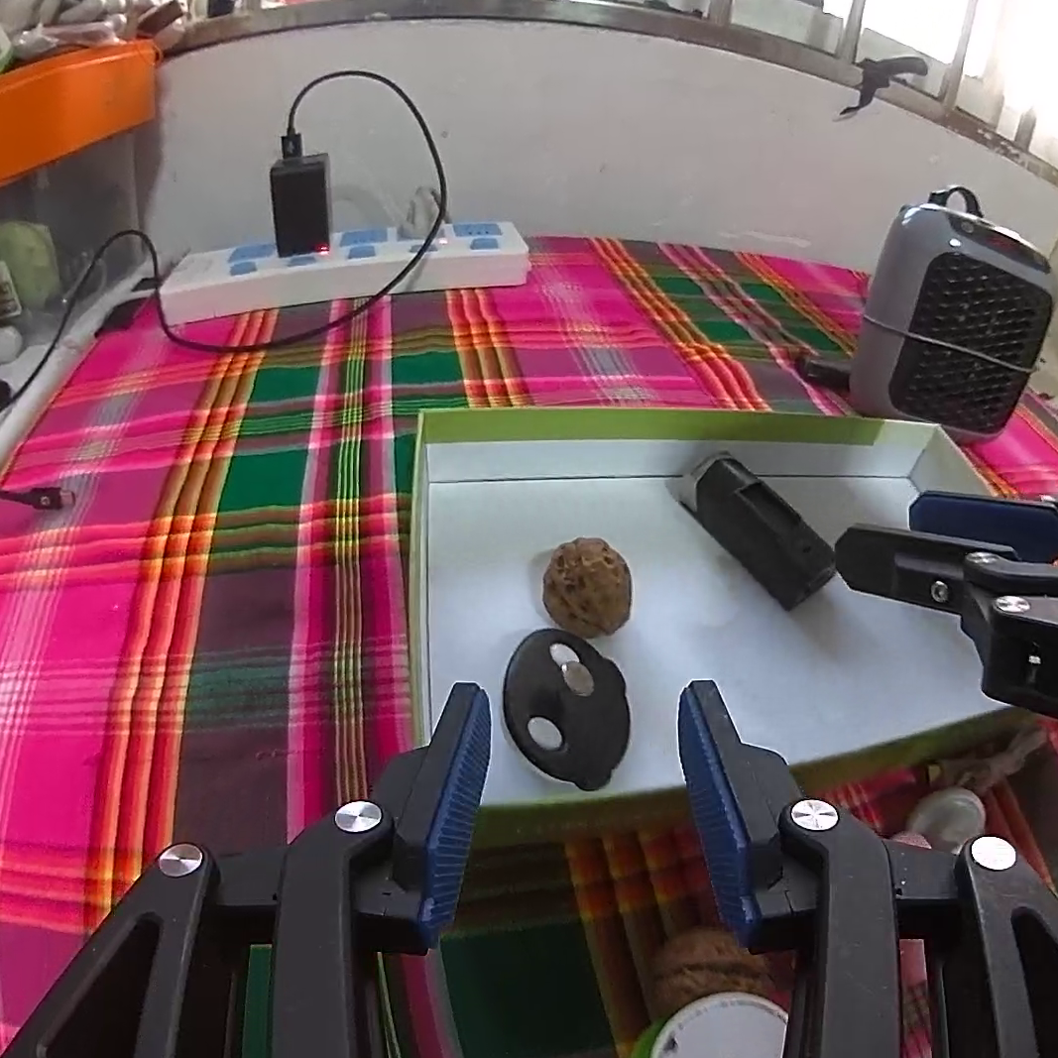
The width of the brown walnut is 2.7 centimeters.
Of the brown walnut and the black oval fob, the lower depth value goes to the black oval fob.
